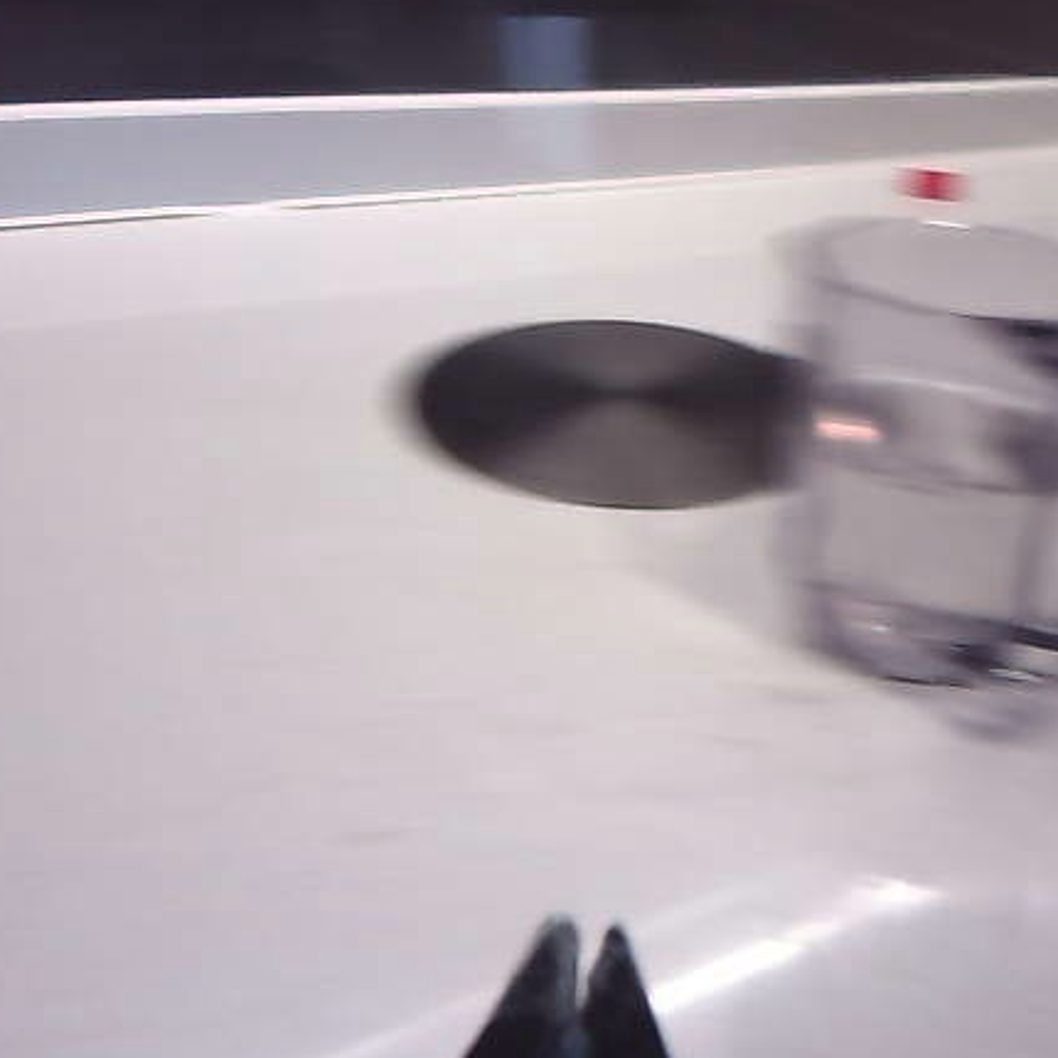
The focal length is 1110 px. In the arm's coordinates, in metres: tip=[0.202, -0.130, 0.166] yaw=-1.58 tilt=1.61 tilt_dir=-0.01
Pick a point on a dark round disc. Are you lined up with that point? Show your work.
Dark round disc: pixel (589, 412)
Spot straight below the gripper: below the picture
Offset right in the picture ≈ -0.031 m
Offset up in the picture ≈ 0.319 m
Picture right, in the arm's axes = (cos(yaw), sin(yaw)) = (cos(-1.58), sin(-1.58)) = (-0.009, -1.000)
Picture up, in the arm's axes = (-sin(yaw), cos(yaw)) = (1.000, -0.009)
Move = offset right · picture right + offset up · picture up = -0.031 · (-0.009, -1.000) + 0.319 · (1.000, -0.009) = (0.319, 0.028) m
Target = tip + move = (0.202, -0.130) + (0.319, 0.028) = (0.521, -0.102) m
Distance to move = √(0.319² + 0.028²) = 0.320 m
Lined up (within 0.02 m)? 0.320 ≥ 0.02, so no
